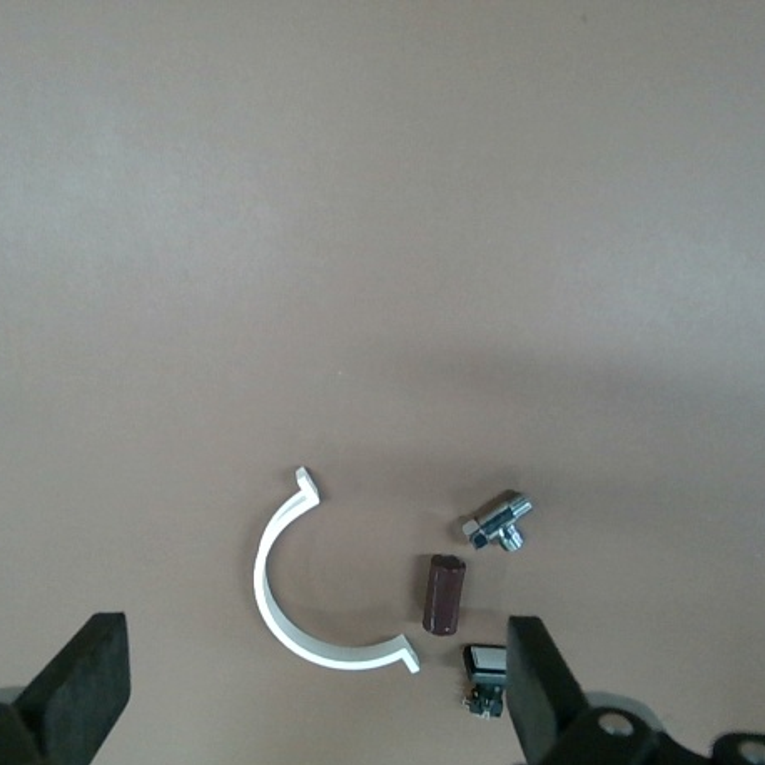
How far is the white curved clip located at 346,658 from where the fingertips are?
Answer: around 413 mm
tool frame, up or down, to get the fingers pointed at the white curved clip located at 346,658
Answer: down
